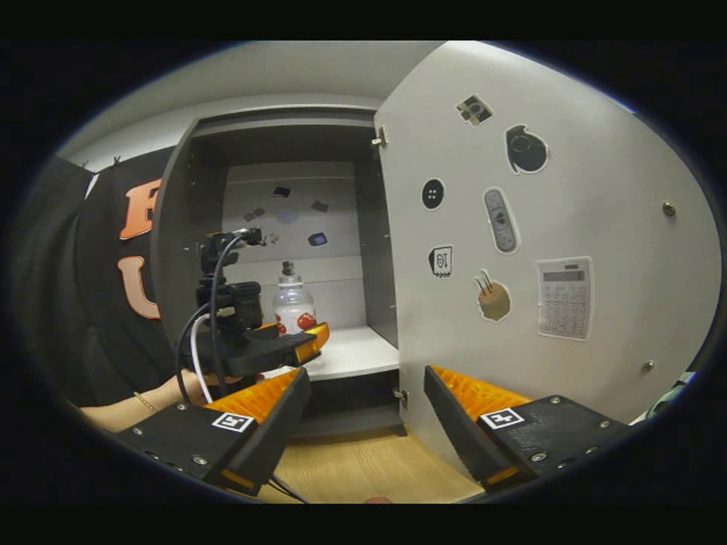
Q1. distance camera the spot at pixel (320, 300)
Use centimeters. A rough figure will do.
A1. It's about 54 cm away.

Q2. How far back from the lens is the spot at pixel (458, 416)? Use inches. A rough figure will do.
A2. Looks like 3 in.

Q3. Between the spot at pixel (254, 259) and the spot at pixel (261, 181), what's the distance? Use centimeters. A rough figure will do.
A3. I get 21 cm.

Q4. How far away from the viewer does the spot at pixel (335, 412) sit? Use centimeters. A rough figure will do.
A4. It's roughly 40 cm from the lens.

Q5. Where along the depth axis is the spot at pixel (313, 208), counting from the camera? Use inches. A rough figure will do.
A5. About 21 in from the camera.

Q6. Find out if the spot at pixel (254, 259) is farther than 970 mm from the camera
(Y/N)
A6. N

